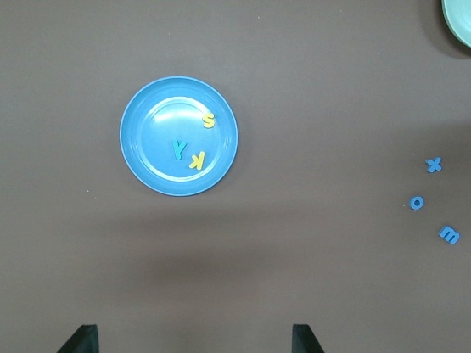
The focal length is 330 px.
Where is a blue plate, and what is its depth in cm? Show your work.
Pixel: (177, 125)
Endpoints: (178, 76), (178, 195)
Apparent span = 195 - 76 = 119 px
True span: about 19.8 cm
Depth = focal length * true span / apparent span = 330 * 19.8 / 119 = 54.9 cm
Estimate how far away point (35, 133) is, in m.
0.57
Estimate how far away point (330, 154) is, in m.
0.59
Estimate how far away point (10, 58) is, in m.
0.54
